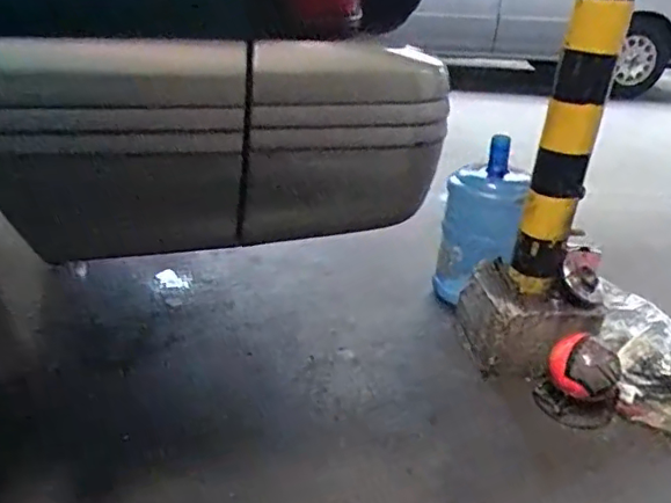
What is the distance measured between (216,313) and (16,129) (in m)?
0.99

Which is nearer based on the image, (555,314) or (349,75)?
(349,75)

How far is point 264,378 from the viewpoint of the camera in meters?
1.48

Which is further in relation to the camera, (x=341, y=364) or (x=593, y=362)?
(x=341, y=364)

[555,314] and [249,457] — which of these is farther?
[555,314]

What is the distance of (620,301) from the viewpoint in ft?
5.02

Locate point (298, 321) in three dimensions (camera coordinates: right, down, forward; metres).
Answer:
(-0.098, 0.185, 1.707)

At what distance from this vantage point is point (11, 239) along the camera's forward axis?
85.7 centimetres

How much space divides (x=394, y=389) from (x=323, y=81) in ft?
2.91

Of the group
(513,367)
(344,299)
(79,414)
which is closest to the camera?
(79,414)

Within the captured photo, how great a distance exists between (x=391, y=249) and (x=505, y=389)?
70.6 centimetres

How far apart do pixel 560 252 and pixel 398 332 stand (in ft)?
1.44

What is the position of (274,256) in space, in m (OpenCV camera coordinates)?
(-0.186, 0.016, 1.949)

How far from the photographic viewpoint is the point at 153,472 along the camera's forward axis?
1142mm

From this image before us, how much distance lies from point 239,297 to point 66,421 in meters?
0.78

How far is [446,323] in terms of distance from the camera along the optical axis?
1.66 meters

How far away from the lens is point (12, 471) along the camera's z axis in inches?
41.21

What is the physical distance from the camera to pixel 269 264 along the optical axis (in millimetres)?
1971

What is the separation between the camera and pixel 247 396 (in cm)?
141.8

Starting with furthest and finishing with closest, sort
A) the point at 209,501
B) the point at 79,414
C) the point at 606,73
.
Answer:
the point at 606,73
the point at 209,501
the point at 79,414

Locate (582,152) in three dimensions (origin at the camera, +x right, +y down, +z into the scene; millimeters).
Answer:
(525, -211, 1396)

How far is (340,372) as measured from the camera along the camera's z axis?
59.75 inches

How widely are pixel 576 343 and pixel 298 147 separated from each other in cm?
83.3
